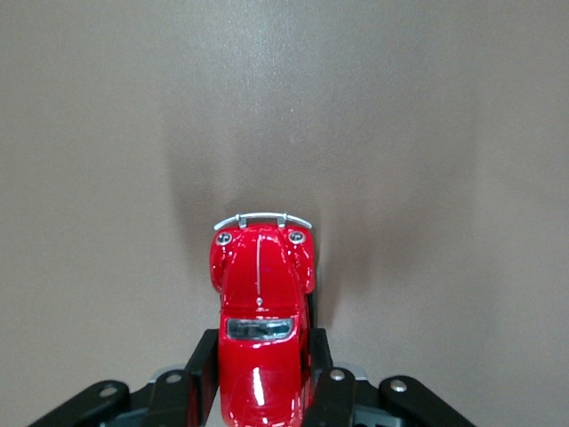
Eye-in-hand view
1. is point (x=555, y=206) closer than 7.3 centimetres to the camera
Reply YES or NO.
NO
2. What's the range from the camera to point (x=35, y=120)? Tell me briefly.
The depth is 15.4 centimetres.
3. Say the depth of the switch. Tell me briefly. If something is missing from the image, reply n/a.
n/a
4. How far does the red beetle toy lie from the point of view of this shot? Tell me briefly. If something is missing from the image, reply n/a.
Roughly 13.5 centimetres.
